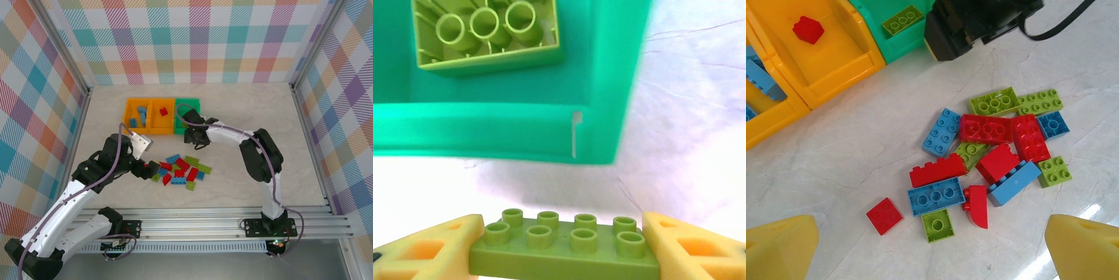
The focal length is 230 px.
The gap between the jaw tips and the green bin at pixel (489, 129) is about 0.05 m.
